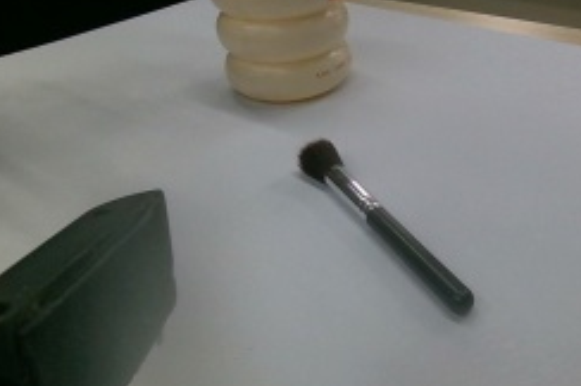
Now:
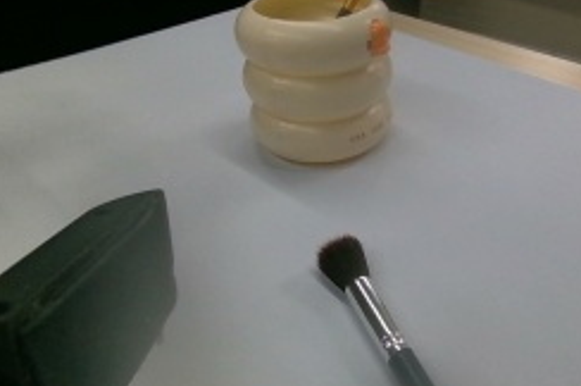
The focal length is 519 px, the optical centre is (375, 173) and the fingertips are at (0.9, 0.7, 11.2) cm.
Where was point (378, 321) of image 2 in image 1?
[353, 193]
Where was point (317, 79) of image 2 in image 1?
[283, 23]
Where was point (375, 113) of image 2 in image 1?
[336, 55]
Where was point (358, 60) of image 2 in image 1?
[318, 3]
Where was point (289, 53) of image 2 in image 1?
out of view
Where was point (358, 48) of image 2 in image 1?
out of view
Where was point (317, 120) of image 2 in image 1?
[286, 60]
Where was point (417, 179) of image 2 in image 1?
[379, 105]
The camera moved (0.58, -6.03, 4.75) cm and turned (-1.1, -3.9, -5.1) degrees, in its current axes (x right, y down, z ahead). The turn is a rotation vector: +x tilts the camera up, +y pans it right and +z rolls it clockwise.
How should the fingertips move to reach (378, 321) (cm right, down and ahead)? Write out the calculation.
In image 1: (353, 193)
Lens distortion: small
Without the rotation = (353, 193) rotated by (1.1, 3.9, 5.1) degrees = (387, 183)
Parallax in y = 183 − 321 = -138 px
Pixels from centre = 183 − 173 = 10 px
Depth = (focal length × move down − pixels from centre × move ahead) / parallax = (519 × (-6.03) − 10 × 4.75) / (-138) = (-3129.57 − 47.5) / (-138) = -3177.07 / (-138) = 23.0 cm
Right of the camera = (x − centre x) × depth / focal length = (378 − 375) × 23.0 / 519 = 0.1 cm
Down from the camera = (y − centre y) × depth / focal length = (321 − 173) × 23.0 / 519 = 6.6 cm
From the fingertips = (right, down, depth) − fingertips = (0.1, 6.6, 23.0) − (0.9, 0.7, 11.2) = (-0.8, 5.9, 11.8) cm
Is that point where the fingertips would close? no
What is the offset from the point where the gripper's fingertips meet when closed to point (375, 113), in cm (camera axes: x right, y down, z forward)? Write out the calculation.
In image 1: (336, 55)
Lens distortion: small
Without the rotation = (336, 55) rotated by (1.1, 3.9, 5.1) degrees = (382, 43)
Parallax in y = 43 − 113 = -70 px
Pixels from centre = 43 − 173 = -130 px
Depth = (focal length × move down − pixels from centre × move ahead) / parallax = (519 × (-6.03) − (-130) × 4.75) / (-70) = (-3129.57 − (-617.5)) / (-70) = -2512.07 / (-70) = 35.9 cm
Right of the camera = (x − centre x) × depth / focal length = (375 − 375) × 35.9 / 519 = 0.0 cm
Down from the camera = (y − centre y) × depth / focal length = (113 − 173) × 35.9 / 519 = -4.2 cm
From the fingertips = (right, down, depth) − fingertips = (0.0, -4.2, 35.9) − (0.9, 0.7, 11.2) = (-0.9, -4.9, 24.7) cm
Is that point where the fingertips would close? no
